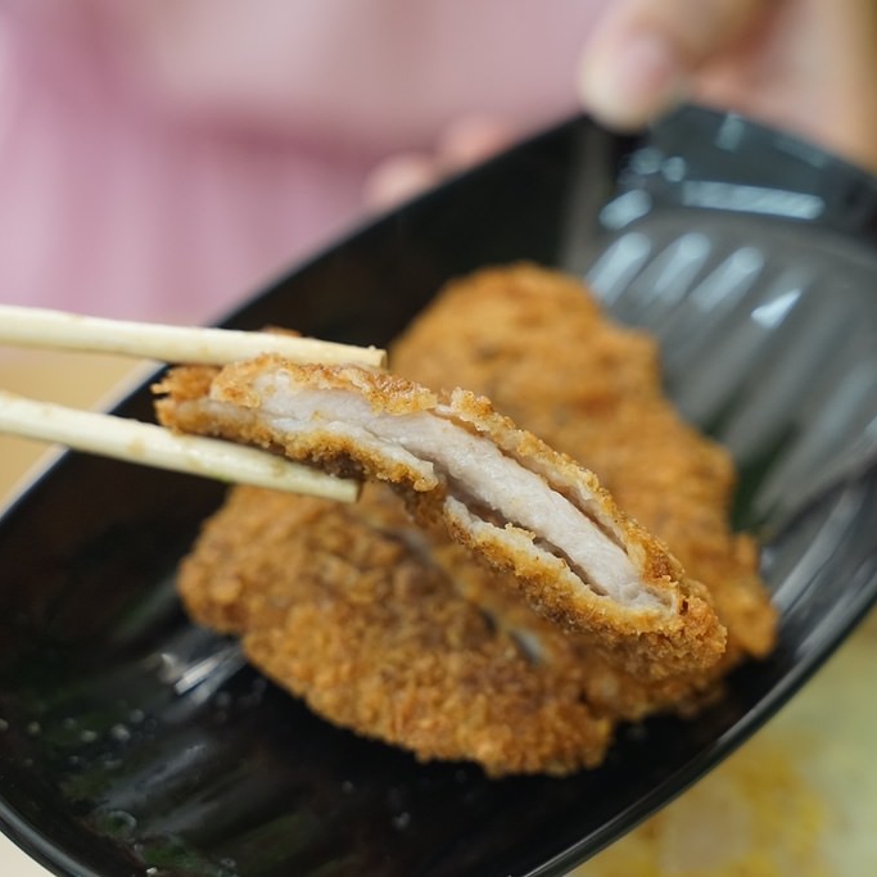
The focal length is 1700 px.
What is the distance between the fried pork cutlet at column 452, row 607 and the breaded cutlet slice at column 473, row 497, measured point to point? -> approximately 4.8 centimeters
How wide does the breaded cutlet slice at column 473, row 497 measure? -> approximately 2.1 centimeters
What's the grasp width for the fried pork cutlet at column 452, row 607? -> approximately 9.2 centimeters
From end to end, how long is the breaded cutlet slice at column 473, row 497? -> approximately 9.8 centimeters
